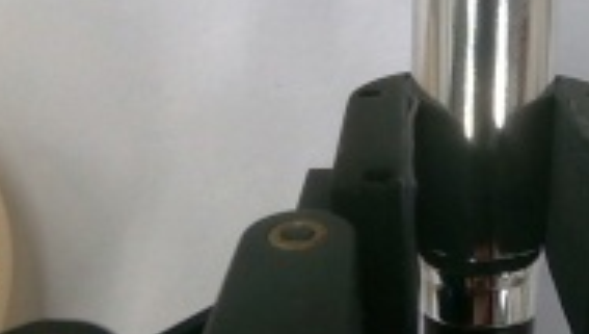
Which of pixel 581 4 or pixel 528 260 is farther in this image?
pixel 581 4

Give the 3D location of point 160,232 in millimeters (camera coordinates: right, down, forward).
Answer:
(-34, 17, 187)

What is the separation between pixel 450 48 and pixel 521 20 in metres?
0.011

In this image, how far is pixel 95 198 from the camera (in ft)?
0.634

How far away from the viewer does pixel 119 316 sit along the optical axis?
0.608 ft

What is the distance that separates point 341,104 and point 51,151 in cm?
7.9

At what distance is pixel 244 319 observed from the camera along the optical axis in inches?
2.65

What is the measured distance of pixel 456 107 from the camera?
98 millimetres

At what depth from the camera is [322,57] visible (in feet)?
0.614

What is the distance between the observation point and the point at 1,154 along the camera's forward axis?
20.1 cm

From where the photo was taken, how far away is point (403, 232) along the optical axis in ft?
0.272

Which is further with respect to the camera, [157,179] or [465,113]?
[157,179]

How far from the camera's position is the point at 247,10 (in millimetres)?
194

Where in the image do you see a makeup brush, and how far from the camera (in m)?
(487, 60), 0.096 m

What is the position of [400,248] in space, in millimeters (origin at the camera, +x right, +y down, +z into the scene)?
(13, 10, 83)

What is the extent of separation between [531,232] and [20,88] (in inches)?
6.06

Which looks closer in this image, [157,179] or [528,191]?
[528,191]
